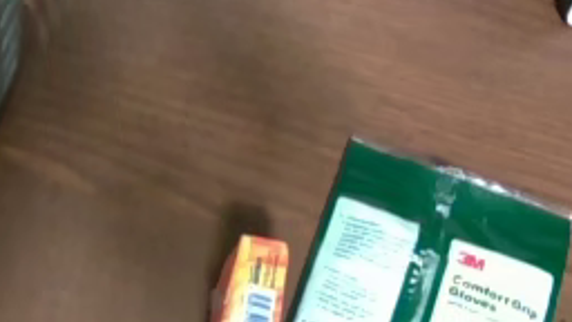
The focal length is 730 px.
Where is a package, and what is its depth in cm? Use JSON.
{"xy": [246, 298], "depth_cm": 36.4}
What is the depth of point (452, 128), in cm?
47.5
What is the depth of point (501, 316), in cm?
40.1
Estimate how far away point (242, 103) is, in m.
0.466
